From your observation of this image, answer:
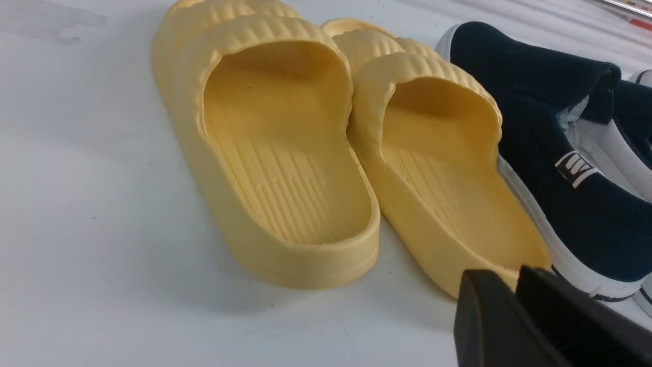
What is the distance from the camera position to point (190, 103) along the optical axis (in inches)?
9.02

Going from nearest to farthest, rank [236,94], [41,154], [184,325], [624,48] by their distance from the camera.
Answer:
[184,325], [41,154], [236,94], [624,48]

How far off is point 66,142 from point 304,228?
5.04 inches

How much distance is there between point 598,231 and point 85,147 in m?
0.28

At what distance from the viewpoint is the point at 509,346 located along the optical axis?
85mm

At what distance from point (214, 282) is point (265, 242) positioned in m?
0.03

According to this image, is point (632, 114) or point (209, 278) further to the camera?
point (632, 114)

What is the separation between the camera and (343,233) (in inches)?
8.77

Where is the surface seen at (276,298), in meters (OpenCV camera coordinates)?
(-0.024, 0.051, 0.212)

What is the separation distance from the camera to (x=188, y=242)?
0.712 feet

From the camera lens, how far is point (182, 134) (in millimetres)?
242

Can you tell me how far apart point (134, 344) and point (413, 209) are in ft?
0.47

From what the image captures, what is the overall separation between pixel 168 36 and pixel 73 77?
5.9cm

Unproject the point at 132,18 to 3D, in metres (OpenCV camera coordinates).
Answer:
(-0.135, -0.118, 0.320)

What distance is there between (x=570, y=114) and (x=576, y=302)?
266mm

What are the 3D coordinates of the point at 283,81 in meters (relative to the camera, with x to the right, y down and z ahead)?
(-0.028, -0.068, 0.290)

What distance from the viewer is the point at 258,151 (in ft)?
0.82

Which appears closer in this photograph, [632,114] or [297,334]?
[297,334]

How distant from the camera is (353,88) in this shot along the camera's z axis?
0.884ft

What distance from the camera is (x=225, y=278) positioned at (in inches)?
8.29

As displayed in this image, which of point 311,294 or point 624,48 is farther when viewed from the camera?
point 624,48

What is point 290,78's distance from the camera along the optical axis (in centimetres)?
28.9

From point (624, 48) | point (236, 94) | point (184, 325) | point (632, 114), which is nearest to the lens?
point (184, 325)
